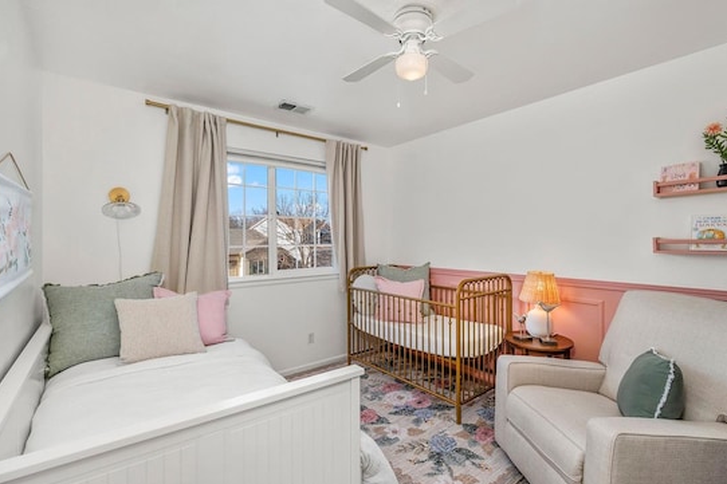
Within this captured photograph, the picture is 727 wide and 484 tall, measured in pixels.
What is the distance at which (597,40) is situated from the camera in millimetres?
1901

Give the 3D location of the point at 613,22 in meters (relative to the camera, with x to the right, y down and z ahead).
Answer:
(1.31, -1.15, 1.73)

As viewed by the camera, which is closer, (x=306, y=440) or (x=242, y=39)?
(x=306, y=440)

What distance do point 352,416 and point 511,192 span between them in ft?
7.97

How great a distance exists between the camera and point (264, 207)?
3.34m

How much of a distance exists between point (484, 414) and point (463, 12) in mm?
2553

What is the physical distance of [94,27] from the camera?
1828 millimetres

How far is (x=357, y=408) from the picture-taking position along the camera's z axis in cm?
125

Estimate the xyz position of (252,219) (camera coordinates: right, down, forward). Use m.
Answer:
(-1.06, -0.22, 3.27)

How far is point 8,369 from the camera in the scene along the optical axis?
1.39 metres

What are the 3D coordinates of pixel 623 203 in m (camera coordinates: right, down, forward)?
(1.81, -0.27, 2.31)

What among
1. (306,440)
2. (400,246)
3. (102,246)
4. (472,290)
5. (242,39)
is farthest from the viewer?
(400,246)

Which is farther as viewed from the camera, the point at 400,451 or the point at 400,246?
the point at 400,246

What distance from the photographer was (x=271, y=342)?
10.5 feet

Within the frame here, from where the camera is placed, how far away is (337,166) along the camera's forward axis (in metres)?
3.60

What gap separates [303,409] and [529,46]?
7.29ft

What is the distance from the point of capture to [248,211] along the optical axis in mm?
3242

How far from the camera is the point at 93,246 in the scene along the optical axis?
8.04ft

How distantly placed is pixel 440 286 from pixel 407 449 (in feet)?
5.43

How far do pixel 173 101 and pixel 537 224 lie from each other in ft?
10.3

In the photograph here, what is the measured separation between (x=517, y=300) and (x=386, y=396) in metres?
1.38

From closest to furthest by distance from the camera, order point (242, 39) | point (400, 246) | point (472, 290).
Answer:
point (242, 39), point (472, 290), point (400, 246)
